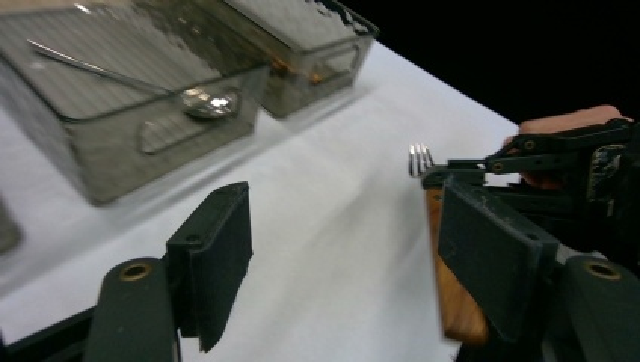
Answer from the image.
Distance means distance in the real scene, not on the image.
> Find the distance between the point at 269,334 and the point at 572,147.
213mm
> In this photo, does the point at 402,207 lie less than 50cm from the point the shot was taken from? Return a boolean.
true
